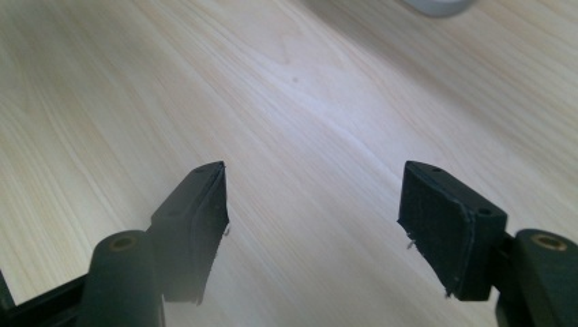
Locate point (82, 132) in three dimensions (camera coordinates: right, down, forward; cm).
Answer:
(-15.1, -2.3, 21.6)

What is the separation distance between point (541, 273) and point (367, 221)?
0.353 feet

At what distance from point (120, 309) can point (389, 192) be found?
14.3 cm

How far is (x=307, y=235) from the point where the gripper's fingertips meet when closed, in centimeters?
6.3

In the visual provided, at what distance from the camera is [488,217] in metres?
0.068

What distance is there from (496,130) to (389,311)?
114 mm

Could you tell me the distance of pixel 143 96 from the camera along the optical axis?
0.702ft

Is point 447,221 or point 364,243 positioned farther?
point 364,243

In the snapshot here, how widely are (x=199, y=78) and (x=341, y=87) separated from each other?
0.099 m

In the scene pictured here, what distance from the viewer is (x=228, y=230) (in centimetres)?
17.6

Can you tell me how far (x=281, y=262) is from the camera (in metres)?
0.165

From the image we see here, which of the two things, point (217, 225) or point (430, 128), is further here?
point (430, 128)

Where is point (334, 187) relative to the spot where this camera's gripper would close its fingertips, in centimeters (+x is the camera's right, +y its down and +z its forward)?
(1.8, 0.5, 5.8)

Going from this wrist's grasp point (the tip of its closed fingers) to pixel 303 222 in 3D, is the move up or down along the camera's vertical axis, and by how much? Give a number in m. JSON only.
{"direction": "down", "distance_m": 0.025}

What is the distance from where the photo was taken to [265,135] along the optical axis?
18.7 cm

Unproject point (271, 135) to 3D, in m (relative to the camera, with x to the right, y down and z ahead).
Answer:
(-0.010, -0.018, 0.186)

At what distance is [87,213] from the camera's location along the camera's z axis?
198 mm

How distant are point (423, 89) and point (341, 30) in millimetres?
66

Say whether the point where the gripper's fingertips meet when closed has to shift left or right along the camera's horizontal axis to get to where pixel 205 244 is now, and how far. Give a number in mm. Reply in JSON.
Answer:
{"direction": "left", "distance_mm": 32}

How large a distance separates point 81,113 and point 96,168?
0.048m

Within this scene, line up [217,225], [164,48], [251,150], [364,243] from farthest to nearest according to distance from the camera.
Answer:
[164,48]
[251,150]
[364,243]
[217,225]

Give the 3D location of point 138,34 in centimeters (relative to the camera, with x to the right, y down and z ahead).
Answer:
(-11.7, -10.2, 23.0)

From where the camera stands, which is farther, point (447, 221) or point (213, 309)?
point (213, 309)

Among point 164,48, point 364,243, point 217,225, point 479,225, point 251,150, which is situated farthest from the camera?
point 164,48

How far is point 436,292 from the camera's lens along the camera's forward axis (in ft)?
0.483

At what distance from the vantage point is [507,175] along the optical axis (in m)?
0.155

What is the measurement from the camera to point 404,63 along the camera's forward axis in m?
0.182
